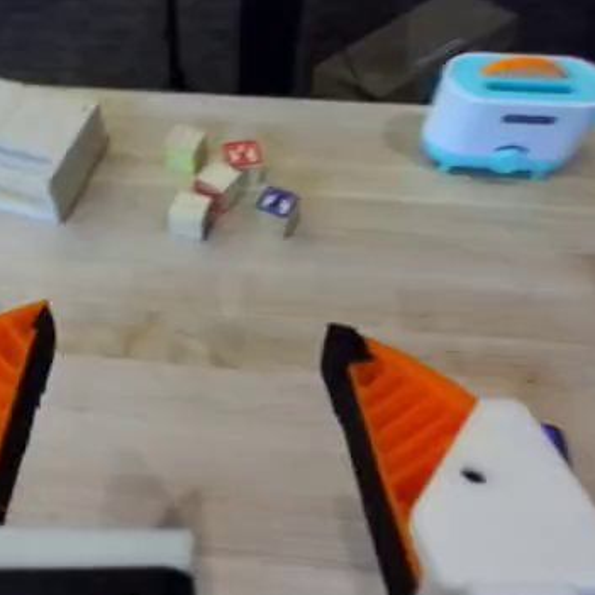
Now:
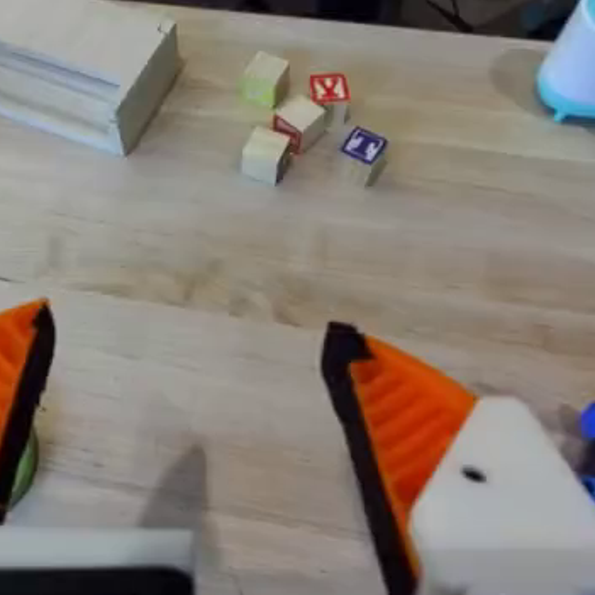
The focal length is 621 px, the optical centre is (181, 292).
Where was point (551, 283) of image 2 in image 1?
[454, 312]
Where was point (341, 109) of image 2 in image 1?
[255, 171]
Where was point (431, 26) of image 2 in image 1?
[334, 97]
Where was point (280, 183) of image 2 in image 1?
[206, 240]
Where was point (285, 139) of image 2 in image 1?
[207, 200]
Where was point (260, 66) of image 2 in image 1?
[178, 138]
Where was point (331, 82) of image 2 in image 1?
[243, 148]
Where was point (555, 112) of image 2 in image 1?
[440, 164]
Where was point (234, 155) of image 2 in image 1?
[161, 216]
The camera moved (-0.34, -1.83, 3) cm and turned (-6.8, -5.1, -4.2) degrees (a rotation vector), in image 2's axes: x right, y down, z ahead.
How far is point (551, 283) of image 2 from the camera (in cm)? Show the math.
Match in image 1: (454, 312)
Lens distortion: small
With the camera's turn undone = (454, 312) rotated by (6.8, 5.1, 4.2) degrees = (524, 260)
Shift in x = 524 − 551 = -27 px
Pixels from centre = 524 − 181 = 343 px
Depth = (focal length × move right − pixels from centre × move ahead) / shift = (621 × (-0.34) − 343 × 3) / (-27) = (-211.14 − 1029) / (-27) = -1240.14 / (-27) = 45.9 cm
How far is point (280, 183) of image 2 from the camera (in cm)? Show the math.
Match in image 1: (206, 240)
Lens distortion: small
With the camera's turn undone = (206, 240) rotated by (6.8, 5.1, 4.2) degrees = (269, 168)
Shift in y = 168 − 183 = -15 px
Pixels from centre = 168 − 292 = -124 px
Depth = (focal length × move down − pixels from centre × move ahead) / shift = (621 × (-1.83) − (-124) × 3) / (-15) = (-1136.43 − (-372)) / (-15) = -764.43 / (-15) = 51.0 cm
